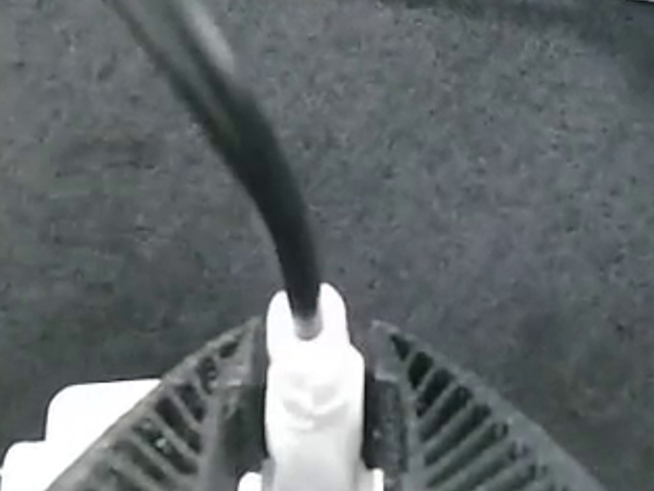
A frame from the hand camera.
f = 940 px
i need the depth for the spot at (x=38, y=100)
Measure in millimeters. 175 millimeters.
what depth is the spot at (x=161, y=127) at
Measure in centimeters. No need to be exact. 17 centimeters.
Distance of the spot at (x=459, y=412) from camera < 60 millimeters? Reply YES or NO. NO.
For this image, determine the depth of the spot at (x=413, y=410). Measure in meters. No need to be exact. 0.11 meters.
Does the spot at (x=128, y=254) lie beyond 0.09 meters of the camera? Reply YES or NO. YES.
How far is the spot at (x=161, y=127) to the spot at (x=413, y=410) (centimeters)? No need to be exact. 8 centimeters.
